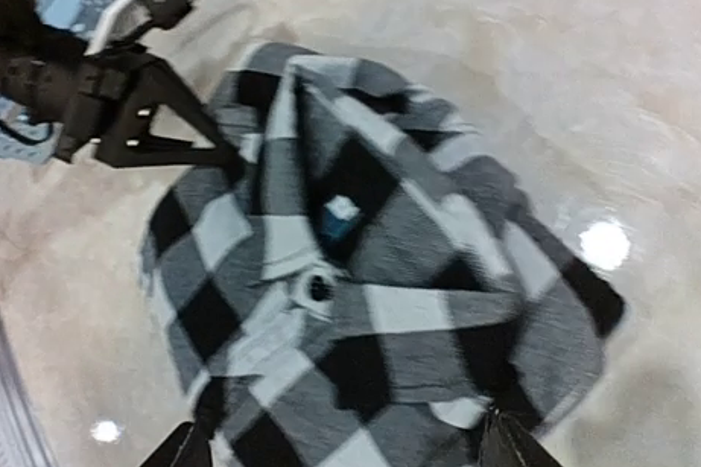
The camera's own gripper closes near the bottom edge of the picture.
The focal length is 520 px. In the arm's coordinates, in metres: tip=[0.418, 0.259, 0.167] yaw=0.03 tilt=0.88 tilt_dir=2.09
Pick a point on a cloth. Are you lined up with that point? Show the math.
Cloth: at (359, 289)
Where the gripper would land, going straight down: (487, 390)
Offset right in the picture ≈ -0.050 m
Offset up in the picture ≈ 0.044 m
Picture right, in the arm's axes = (cos(yaw), sin(yaw)) = (cos(0.03), sin(0.03)) = (1.000, 0.030)
Picture up, in the arm's axes = (-sin(yaw), cos(yaw)) = (-0.030, 1.000)
Move = offset right · picture right + offset up · picture up = -0.050 · (1.000, 0.030) + 0.044 · (-0.030, 1.000) = (-0.051, 0.042) m
Goal = tip + move = (0.418, 0.259) + (-0.051, 0.042) = (0.367, 0.301) m
Distance to move = √((-0.051)² + 0.042²) = 0.066 m
Lined up (within 0.02 m)? 0.066 ≥ 0.02, so no
